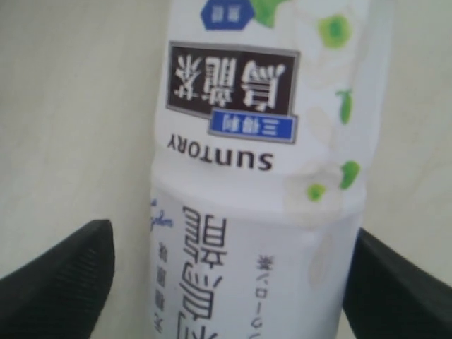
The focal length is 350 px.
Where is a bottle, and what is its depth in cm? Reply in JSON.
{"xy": [269, 105], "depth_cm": 7.4}
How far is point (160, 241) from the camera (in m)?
0.096
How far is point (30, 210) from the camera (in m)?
0.151
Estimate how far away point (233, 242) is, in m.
0.081
